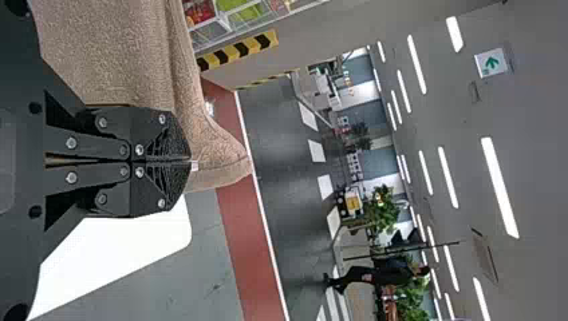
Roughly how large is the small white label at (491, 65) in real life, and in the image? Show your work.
Actual size ≈ 22.6 cm
Endpoints: (488, 51), (494, 74)
Apparent size = √((494 − 488)² + (74 − 51)²) = 24 px
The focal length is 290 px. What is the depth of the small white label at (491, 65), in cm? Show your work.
Depth = focal length × actual size ÷ apparent size = 290 × 22.6 ÷ 24 = 273.1 cm
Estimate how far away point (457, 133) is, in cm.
474.1
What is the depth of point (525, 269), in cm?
349.8
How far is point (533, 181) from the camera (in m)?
2.832
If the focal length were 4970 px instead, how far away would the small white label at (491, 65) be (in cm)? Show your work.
Depth = focal length × actual size ÷ apparent size = 4970 × 22.6 ÷ 24 = 4680.1 cm
